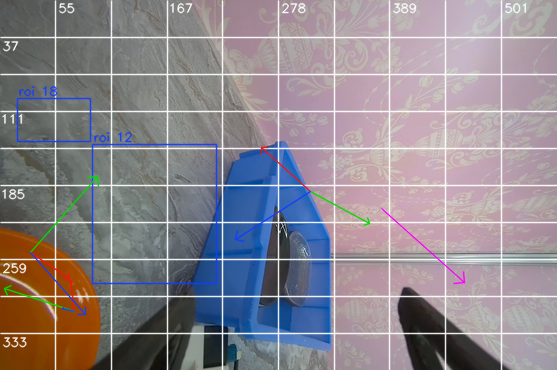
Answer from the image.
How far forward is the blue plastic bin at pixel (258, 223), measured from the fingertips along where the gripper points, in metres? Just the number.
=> 0.131
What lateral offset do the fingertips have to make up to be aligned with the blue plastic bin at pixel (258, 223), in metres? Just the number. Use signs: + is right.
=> -0.043
